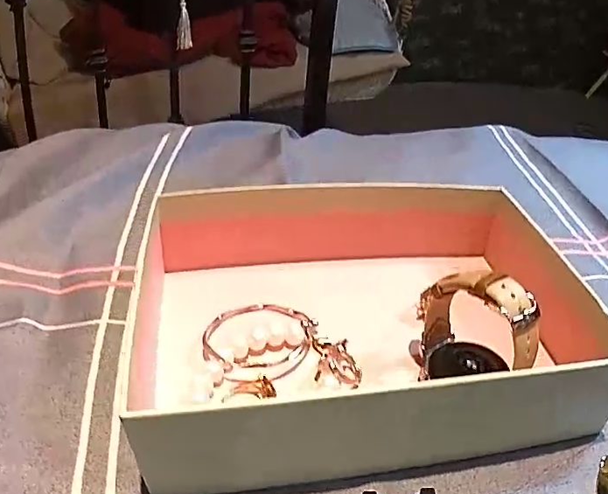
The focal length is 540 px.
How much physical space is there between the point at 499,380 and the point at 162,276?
0.19m

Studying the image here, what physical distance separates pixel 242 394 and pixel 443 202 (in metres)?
0.16

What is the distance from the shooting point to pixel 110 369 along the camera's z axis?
0.23 m

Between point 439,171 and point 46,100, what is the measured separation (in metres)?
1.08

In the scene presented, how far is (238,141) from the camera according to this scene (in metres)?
0.44

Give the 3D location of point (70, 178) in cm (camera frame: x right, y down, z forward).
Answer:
(-17.5, -5.8, 37.5)

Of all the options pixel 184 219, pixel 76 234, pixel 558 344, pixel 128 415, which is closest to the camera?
pixel 128 415

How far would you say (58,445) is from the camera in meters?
0.19

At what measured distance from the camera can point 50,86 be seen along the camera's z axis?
46.64 inches

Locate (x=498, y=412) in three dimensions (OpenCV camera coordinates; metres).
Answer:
(0.071, 0.060, 0.181)

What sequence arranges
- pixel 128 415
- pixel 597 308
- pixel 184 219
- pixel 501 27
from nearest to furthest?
pixel 128 415 → pixel 597 308 → pixel 184 219 → pixel 501 27

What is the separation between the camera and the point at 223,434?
164 millimetres

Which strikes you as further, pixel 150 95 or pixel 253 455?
pixel 150 95

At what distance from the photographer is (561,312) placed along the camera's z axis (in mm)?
242

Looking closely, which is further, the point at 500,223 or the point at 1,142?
the point at 1,142

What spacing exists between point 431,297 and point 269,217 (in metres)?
0.10

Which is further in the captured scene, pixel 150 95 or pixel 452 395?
pixel 150 95

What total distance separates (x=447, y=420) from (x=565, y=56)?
9.782 feet

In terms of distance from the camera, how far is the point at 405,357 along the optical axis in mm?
248

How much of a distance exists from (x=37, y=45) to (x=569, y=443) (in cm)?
148.7

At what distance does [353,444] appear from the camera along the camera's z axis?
17.7 cm

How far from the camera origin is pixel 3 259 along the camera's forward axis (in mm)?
287

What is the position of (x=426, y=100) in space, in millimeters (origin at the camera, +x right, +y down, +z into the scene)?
(501, -652, 2239)
